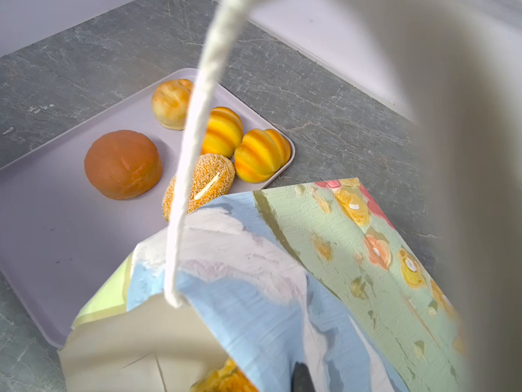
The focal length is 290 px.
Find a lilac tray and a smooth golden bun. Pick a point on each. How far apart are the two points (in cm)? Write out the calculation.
Lilac tray: pixel (58, 235), depth ~ 36.3 cm
Smooth golden bun: pixel (123, 160), depth ~ 36.8 cm
Offset in the image plane ~ 11.9 cm
Depth offset = 36.8 - 36.3 = 0.5 cm
Distance = sqrt(offset in the image plane**2 + depth offset**2) = sqrt(11.9**2 + 0.5**2) = 11.9 cm
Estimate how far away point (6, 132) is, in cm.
43.4
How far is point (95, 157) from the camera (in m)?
0.371
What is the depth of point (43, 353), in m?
0.304
